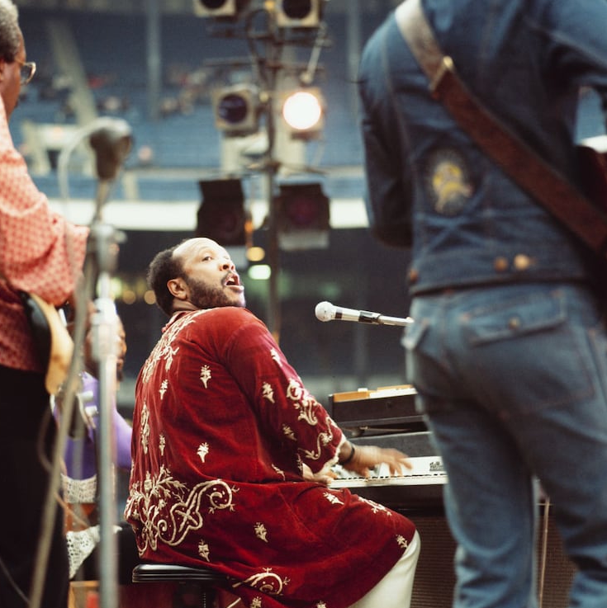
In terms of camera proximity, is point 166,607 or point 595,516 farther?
point 166,607

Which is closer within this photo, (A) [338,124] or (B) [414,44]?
(B) [414,44]

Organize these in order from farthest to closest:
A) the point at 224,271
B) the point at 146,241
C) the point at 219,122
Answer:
the point at 146,241
the point at 219,122
the point at 224,271

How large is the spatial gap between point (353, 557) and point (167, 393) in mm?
774

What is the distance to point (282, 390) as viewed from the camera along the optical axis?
5.92 metres

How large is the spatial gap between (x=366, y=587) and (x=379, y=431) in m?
1.75

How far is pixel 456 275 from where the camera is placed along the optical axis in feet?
11.1

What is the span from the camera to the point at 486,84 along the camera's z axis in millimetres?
3420

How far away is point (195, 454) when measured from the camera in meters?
5.89

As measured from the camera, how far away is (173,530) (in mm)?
5891

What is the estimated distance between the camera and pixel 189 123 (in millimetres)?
30127

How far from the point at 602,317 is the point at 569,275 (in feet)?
0.38

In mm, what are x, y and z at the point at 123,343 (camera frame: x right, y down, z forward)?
(-786, 173, 8735)

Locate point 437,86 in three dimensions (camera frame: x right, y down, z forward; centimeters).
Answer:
(23, -38, 348)

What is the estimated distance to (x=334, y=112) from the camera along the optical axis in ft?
98.3

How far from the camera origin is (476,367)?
3318 millimetres

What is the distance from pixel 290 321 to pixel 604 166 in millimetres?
24374

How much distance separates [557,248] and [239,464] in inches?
105

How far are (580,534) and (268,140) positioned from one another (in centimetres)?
1149

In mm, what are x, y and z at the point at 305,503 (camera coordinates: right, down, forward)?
(7, 582, 5824)

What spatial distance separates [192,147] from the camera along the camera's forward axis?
29.6 meters

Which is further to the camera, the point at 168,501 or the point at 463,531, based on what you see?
the point at 168,501

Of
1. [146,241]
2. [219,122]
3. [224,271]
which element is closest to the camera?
[224,271]
